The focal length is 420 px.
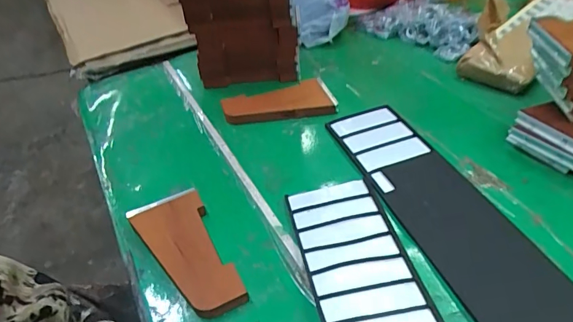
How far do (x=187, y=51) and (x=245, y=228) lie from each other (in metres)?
0.428

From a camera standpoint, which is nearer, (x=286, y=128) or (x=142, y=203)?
(x=142, y=203)

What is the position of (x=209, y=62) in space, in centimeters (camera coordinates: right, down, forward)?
(-12.0, -15.5, 66.3)

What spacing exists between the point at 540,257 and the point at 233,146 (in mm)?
376

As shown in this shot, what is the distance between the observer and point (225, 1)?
604 millimetres

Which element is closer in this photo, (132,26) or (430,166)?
(430,166)

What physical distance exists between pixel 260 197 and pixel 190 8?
28.8cm

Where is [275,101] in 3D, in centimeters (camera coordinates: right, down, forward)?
(-1.6, -8.6, 60.6)

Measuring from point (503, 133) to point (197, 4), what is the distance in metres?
0.443

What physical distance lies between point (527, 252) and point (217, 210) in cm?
32.2

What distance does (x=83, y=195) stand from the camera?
152.3cm

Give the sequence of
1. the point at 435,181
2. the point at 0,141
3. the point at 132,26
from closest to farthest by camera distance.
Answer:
1. the point at 435,181
2. the point at 132,26
3. the point at 0,141

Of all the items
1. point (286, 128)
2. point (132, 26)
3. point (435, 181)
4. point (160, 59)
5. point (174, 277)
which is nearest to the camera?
point (174, 277)

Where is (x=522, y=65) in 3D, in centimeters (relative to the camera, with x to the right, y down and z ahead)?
(34.3, -13.9, 61.2)

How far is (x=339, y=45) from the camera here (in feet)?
2.453

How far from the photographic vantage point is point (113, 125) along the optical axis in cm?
61.4

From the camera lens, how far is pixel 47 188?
158.1 cm

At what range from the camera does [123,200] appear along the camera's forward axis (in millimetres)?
498

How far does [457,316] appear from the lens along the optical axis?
1.185 ft

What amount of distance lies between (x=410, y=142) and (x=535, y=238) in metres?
0.178

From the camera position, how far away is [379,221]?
1.432ft

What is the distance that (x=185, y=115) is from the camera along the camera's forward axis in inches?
24.12

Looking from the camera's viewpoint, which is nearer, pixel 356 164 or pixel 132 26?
pixel 356 164
